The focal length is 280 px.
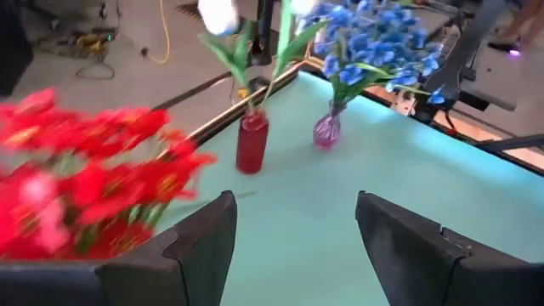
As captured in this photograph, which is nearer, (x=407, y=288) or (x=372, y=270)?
(x=407, y=288)

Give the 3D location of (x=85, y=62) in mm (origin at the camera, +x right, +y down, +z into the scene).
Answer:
(-1536, -757, 2212)

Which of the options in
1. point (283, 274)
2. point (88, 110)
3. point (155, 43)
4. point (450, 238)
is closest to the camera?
point (450, 238)

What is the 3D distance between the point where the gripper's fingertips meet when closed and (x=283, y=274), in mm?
341

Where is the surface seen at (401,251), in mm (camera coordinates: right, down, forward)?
(35, 27, 76)

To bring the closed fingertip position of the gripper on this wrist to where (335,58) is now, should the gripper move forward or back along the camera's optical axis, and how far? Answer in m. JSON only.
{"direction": "forward", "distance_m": 0.310}

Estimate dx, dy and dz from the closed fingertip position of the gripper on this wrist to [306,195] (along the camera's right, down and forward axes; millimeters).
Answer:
(50, 57, 413)

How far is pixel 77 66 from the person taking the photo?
2.150 metres

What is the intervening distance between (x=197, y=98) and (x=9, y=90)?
120.5 cm

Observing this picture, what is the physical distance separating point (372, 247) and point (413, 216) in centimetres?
1.9

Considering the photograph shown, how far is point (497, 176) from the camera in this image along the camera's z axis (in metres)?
0.639

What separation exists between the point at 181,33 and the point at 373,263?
125.50 inches

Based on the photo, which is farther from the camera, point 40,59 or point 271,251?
point 40,59

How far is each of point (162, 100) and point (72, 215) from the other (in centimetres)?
206.9

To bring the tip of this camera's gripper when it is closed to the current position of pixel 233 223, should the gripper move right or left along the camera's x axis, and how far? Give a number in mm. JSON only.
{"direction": "left", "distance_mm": 25}

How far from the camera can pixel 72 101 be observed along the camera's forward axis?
187.0 cm

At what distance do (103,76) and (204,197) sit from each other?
2.157 m

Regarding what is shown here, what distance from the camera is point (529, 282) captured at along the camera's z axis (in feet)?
0.140

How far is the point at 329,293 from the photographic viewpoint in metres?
0.402

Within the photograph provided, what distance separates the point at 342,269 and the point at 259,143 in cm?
24.6

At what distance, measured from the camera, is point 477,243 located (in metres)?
0.065

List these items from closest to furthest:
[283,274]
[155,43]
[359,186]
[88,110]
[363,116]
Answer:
[283,274]
[359,186]
[363,116]
[88,110]
[155,43]

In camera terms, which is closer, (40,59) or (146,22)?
(40,59)

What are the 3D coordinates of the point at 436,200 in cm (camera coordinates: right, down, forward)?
(33.4, 9.2, 56.4)

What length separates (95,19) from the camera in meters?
2.699

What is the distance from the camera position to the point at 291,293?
0.393 metres

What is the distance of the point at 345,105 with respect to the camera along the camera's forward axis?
544 millimetres
